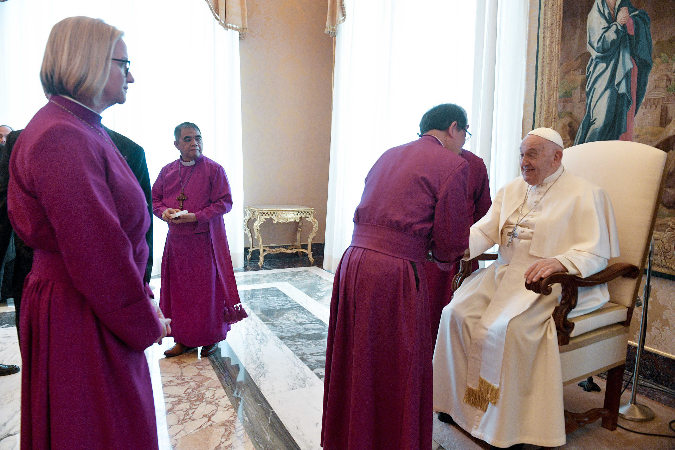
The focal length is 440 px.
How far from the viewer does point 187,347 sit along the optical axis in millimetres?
3566

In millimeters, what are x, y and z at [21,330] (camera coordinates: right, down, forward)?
(-952, 318, 1322)

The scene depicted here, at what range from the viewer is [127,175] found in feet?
4.42

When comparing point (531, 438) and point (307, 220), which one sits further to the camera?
point (307, 220)

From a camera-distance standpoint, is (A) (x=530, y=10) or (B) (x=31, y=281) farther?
(A) (x=530, y=10)

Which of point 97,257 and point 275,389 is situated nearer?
point 97,257

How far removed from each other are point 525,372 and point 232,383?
6.20 feet

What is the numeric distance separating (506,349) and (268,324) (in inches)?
103

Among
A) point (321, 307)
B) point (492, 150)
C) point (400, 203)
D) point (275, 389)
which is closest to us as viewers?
point (400, 203)

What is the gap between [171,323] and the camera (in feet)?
11.6

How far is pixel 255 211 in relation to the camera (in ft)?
21.9

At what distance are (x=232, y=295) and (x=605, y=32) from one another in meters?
3.32

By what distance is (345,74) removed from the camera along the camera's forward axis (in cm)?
656

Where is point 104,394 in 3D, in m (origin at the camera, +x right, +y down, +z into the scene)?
(-0.68, 0.50, 1.28)

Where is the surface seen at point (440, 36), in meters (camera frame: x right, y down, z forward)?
(1.08, -1.98, 4.59)

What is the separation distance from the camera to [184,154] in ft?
11.3

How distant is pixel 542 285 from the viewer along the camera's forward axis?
2141 mm

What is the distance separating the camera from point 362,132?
6164mm

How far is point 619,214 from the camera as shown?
2557 mm

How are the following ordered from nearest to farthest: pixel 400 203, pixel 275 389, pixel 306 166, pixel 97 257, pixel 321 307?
pixel 97 257, pixel 400 203, pixel 275 389, pixel 321 307, pixel 306 166

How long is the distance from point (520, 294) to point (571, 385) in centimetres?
121

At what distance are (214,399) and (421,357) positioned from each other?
61.8 inches

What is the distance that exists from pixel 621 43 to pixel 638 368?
2099 millimetres
